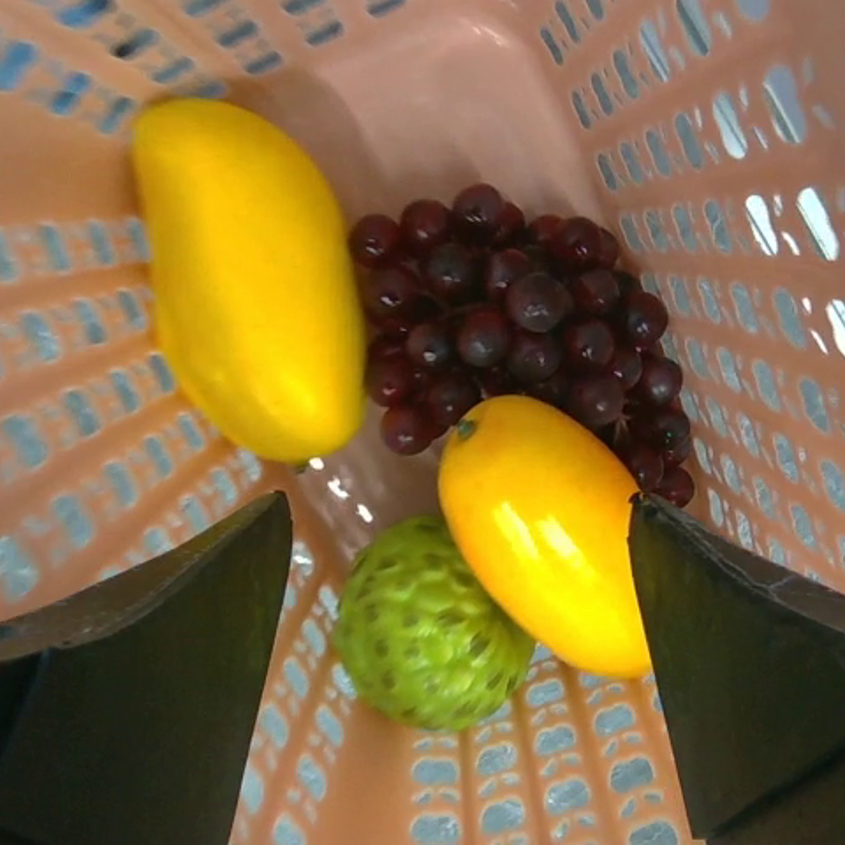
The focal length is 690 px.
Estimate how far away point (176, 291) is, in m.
0.206
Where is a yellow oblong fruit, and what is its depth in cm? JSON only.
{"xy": [257, 307], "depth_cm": 20.8}
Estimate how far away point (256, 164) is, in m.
0.207
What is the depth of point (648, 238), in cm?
22.0
